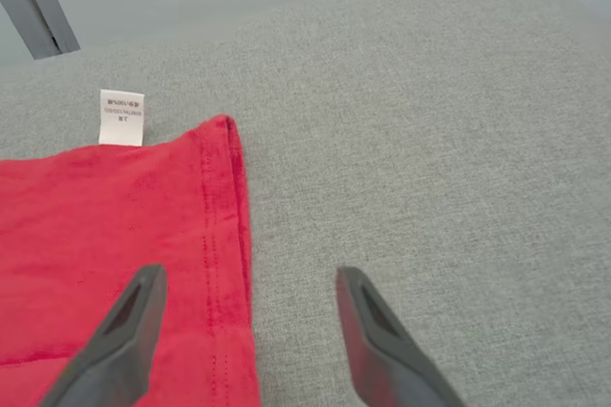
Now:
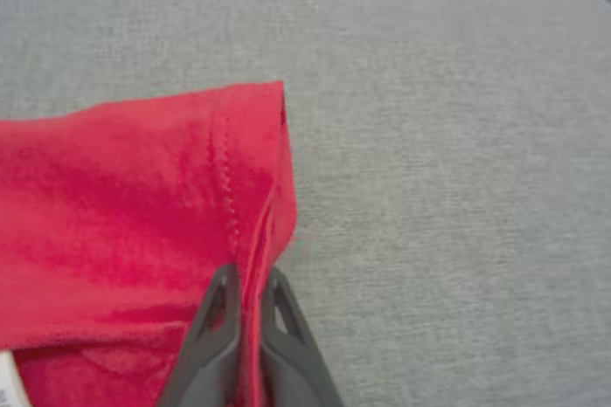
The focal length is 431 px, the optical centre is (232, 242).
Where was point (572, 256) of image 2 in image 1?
[595, 258]
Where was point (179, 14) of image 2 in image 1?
[268, 112]
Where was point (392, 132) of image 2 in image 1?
[441, 180]
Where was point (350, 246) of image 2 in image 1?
[418, 268]
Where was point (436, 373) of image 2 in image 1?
[493, 350]
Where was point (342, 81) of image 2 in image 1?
[397, 146]
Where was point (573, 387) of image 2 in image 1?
[601, 353]
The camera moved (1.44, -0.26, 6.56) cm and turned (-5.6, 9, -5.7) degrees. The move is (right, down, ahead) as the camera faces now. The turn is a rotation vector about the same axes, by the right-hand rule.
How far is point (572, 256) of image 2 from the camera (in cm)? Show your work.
Match in image 1: (595, 258)
Lens distortion: too large to triangulate
Depth by eye ~ 13.9 cm
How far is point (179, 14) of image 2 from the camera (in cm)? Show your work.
Match in image 1: (268, 112)
Lens distortion: small
Corrected for the turn = (268, 112) rotated by (5.6, -9, 5.7) degrees = (216, 66)
Parallax in y = 66 - 14 = 52 px
Pixels from centre = 66 - 242 = -176 px
Depth = (focal length * move down - pixels from centre * move ahead) / parallax = (431 * (-0.26) - (-176) * 6.56) / 52 = (-112.06 - (-1154.56)) / 52 = 1042.5 / 52 = 20.0 cm
